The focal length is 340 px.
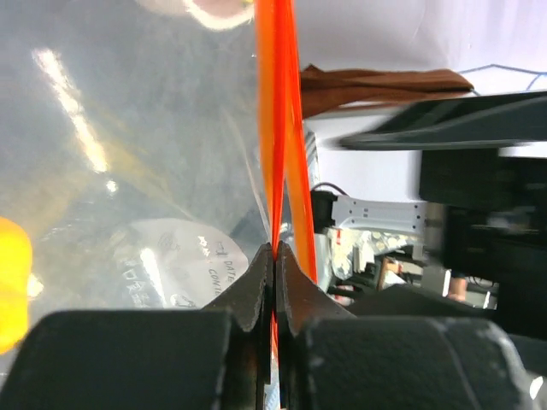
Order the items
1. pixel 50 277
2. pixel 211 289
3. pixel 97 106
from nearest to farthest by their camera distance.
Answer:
1. pixel 50 277
2. pixel 97 106
3. pixel 211 289

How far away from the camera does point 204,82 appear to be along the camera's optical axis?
477 mm

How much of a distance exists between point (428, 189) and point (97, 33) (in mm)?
329

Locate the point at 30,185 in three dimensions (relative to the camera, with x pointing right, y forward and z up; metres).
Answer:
(-0.207, 0.277, 0.017)

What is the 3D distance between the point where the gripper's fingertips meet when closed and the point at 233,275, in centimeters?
47.2

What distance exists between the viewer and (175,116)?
0.43 metres

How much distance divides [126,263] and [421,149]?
1.108 ft

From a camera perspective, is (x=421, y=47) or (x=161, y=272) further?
(x=421, y=47)

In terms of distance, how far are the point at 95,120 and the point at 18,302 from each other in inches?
6.91

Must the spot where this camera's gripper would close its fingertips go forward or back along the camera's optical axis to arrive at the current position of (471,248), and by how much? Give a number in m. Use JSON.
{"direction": "forward", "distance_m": 0.054}

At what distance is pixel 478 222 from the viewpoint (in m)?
0.20

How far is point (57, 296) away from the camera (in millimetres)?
306

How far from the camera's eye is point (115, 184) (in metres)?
0.35

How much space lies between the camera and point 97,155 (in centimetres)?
33.1

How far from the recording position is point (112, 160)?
0.35 metres

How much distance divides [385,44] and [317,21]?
0.16 metres

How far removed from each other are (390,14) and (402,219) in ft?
1.42

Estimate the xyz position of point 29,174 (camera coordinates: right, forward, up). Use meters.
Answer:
(-0.207, 0.275, 0.026)

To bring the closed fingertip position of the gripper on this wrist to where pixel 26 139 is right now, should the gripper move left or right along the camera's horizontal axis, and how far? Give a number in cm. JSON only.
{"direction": "left", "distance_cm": 20.4}

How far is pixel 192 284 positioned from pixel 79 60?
31.8cm

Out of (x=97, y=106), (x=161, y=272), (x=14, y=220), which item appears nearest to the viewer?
(x=14, y=220)

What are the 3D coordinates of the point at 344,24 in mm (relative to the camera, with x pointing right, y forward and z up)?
(142, 723, 396)

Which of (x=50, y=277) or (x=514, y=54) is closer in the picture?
(x=50, y=277)

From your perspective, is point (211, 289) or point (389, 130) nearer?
point (389, 130)

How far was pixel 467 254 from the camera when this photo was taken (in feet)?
0.67

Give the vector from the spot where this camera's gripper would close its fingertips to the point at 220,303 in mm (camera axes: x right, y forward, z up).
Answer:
(-13, -67, -5)

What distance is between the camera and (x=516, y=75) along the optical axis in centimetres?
66.1
